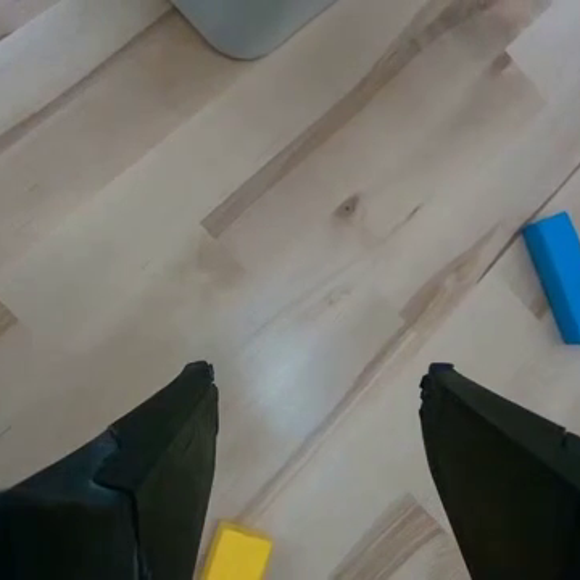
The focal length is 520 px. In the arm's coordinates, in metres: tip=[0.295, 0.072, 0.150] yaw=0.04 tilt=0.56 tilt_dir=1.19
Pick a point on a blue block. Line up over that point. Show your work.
Blue block: pixel (561, 265)
Where the gripper would land: (217, 383)
Offset right in the image ≈ 0.196 m
Offset up in the image ≈ 0.065 m
Image right, in the arm's axes = (cos(yaw), sin(yaw)) = (cos(0.04), sin(0.04)) = (0.999, 0.040)
Image up, in the arm's axes = (-sin(yaw), cos(yaw)) = (-0.040, 0.999)
Move = offset right · image right + offset up · image up = 0.196 · (0.999, 0.040) + 0.065 · (-0.040, 0.999) = (0.193, 0.073) m
New position = tip + move = (0.295, 0.072) + (0.193, 0.073) = (0.488, 0.145) m
Length of the move = √(0.193² + 0.073²) = 0.206 m
Lined up to begin with (within 0.02 m)? 0.206 ≥ 0.02, so no
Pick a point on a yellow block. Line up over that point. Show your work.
Yellow block: pixel (239, 556)
Where the gripper would land: (217, 383)
Offset right in the image ≈ 0.010 m
Offset up in the image ≈ -0.079 m
Image right, in the arm's axes = (cos(yaw), sin(yaw)) = (cos(0.04), sin(0.04)) = (0.999, 0.040)
Image up, in the arm's axes = (-sin(yaw), cos(yaw)) = (-0.040, 0.999)
Move = offset right · image right + offset up · image up = 0.010 · (0.999, 0.040) + (-0.079) · (-0.040, 0.999) = (0.013, -0.079) m
New position = tip + move = (0.295, 0.072) + (0.013, -0.079) = (0.308, -0.007) m
Length of the move = √(0.013² + (-0.079)²) = 0.080 m
Lined up to begin with (within 0.02 m)? 0.080 ≥ 0.02, so no
